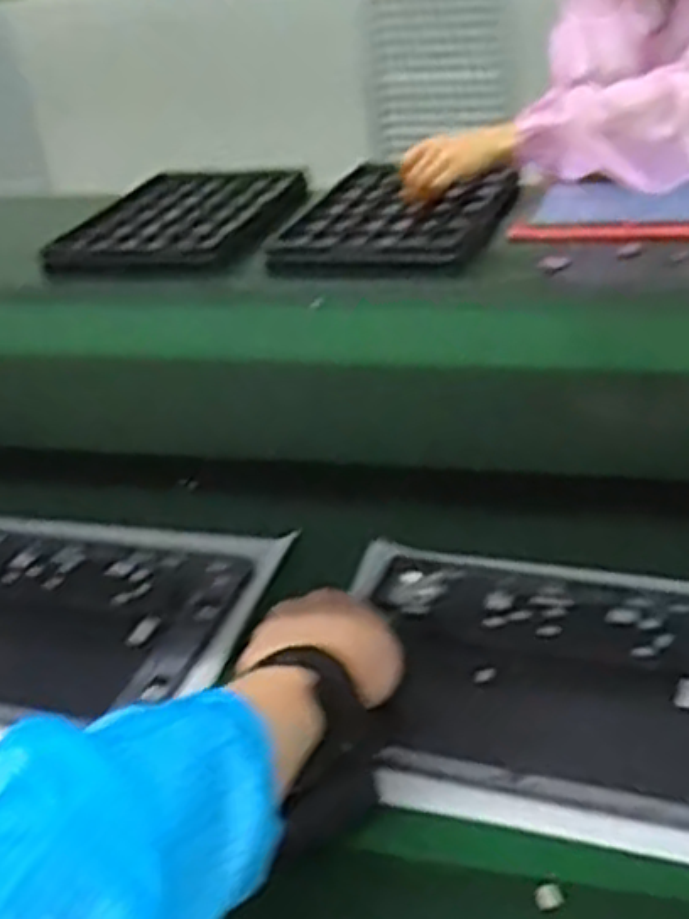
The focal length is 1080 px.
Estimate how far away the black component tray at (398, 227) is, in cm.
128.0
